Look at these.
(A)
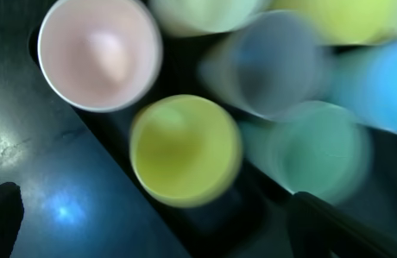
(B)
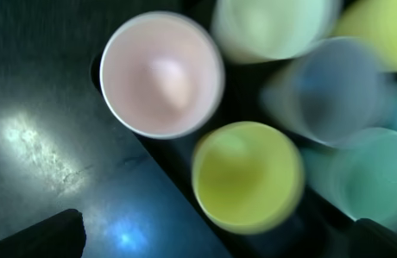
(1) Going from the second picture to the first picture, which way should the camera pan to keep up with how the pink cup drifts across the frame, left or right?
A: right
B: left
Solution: B
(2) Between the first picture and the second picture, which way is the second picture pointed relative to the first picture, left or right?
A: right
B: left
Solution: B
